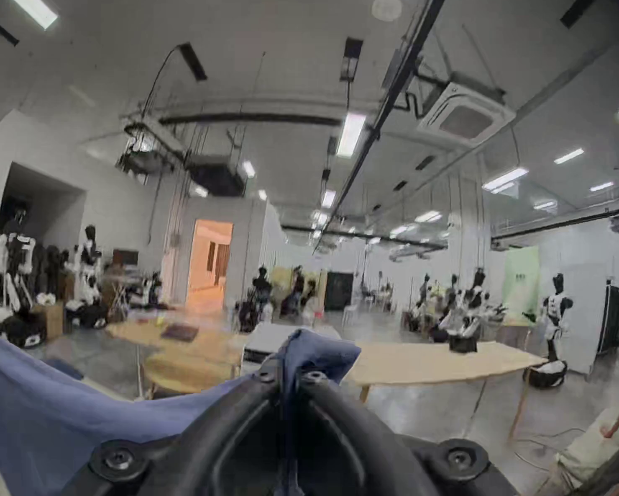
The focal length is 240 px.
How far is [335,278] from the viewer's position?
756.9 cm

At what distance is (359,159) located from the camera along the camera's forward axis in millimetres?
4706

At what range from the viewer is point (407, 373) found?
1214 mm

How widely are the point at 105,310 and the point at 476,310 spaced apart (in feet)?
19.381

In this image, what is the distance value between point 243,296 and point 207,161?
11.394ft

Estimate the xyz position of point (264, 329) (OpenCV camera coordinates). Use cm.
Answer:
(-29.8, 55.0, 151.5)

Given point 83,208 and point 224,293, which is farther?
point 224,293

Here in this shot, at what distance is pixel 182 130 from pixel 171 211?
2.192 metres

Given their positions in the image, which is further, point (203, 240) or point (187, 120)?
point (203, 240)

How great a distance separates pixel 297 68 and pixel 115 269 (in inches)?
221.42

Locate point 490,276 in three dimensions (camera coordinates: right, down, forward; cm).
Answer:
(479.0, 67.1, 510.8)

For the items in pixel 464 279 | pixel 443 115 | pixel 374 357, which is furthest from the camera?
pixel 464 279

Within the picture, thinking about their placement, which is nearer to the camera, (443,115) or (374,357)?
(374,357)

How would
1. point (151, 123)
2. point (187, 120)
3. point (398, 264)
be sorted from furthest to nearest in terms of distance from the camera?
point (398, 264)
point (187, 120)
point (151, 123)

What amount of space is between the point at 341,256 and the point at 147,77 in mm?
7501

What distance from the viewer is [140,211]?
16.262 ft

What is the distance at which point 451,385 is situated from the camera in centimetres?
244.3

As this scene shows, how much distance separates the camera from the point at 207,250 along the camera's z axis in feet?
20.225

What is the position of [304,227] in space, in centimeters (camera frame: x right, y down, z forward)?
(-17.3, -69.1, 805.6)

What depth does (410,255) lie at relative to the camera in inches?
301.95

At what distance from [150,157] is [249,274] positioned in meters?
3.819

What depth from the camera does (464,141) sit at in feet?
8.928

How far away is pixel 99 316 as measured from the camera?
98.30 inches
